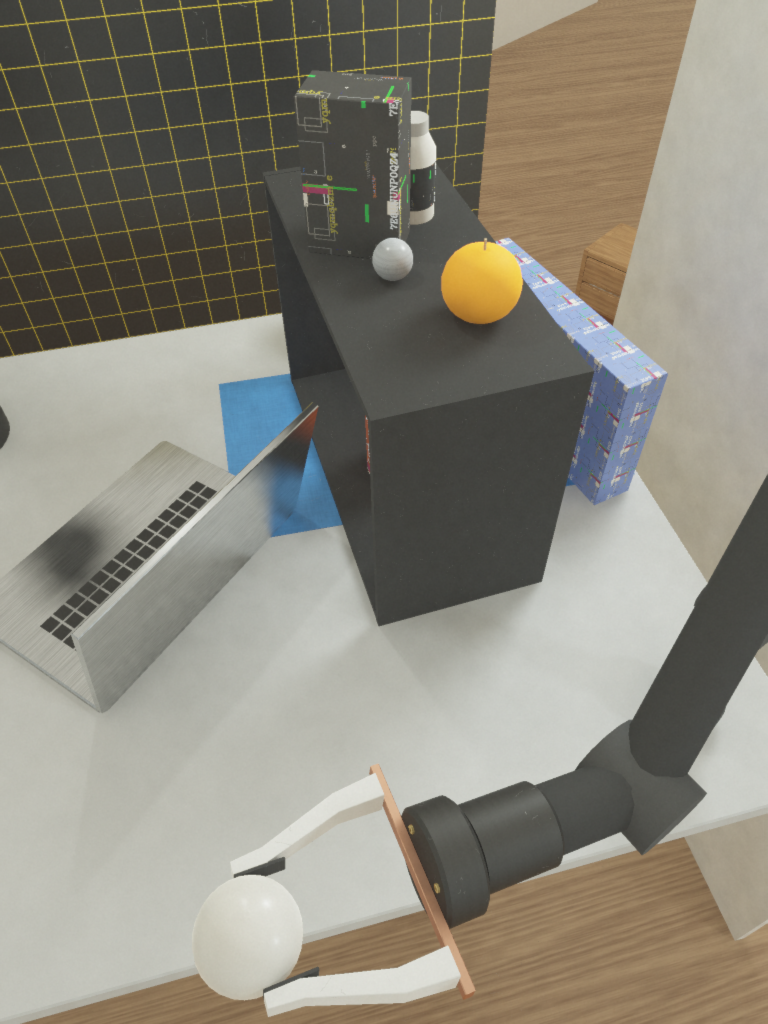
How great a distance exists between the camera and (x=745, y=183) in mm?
1044

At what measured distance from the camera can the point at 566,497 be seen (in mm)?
999

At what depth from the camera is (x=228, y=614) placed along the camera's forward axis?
2.921ft

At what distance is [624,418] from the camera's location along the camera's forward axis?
87.5cm

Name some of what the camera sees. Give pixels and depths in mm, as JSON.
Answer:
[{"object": "laptop", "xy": [127, 542], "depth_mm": 944}]

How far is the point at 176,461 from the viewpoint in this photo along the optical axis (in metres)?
1.033

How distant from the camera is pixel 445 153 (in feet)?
4.457

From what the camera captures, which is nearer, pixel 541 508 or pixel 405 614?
pixel 541 508

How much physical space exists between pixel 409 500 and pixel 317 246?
28.6 cm

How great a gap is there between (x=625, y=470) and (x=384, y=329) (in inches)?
16.10

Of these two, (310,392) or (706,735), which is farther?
(310,392)

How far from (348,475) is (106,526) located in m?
0.312

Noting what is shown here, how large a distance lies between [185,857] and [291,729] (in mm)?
154

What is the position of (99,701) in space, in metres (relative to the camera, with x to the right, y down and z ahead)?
(-0.286, 0.191, 0.772)

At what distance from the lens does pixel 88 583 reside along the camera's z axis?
2.967 feet

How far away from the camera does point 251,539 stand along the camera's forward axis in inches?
35.24

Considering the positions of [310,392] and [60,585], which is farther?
[310,392]

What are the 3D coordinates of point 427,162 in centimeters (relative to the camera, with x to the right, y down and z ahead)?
(4.4, -35.7, 78.3)
